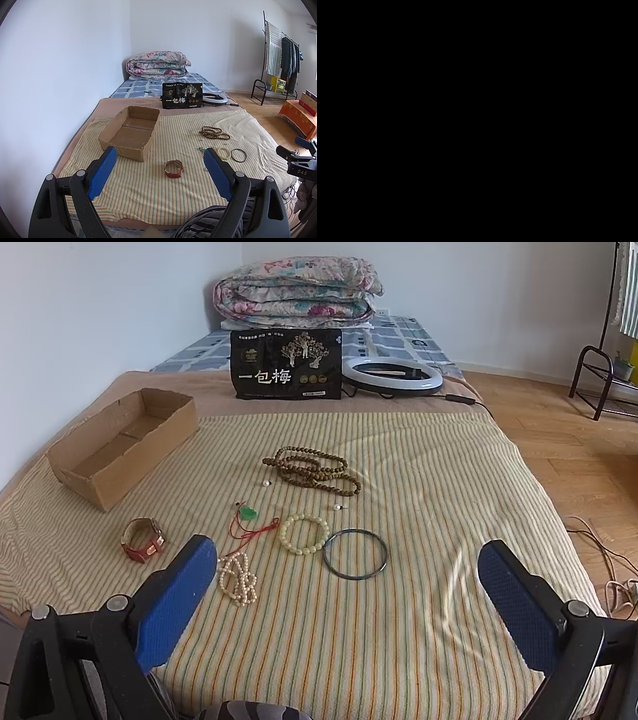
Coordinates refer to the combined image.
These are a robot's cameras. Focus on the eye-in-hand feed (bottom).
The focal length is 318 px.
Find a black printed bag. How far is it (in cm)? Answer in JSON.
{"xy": [287, 370], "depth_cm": 63.2}
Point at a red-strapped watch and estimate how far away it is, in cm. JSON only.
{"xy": [143, 540], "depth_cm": 32.1}
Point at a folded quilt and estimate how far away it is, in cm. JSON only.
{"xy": [296, 292], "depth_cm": 124.4}
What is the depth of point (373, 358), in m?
0.85
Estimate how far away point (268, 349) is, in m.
0.61
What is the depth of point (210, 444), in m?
0.50
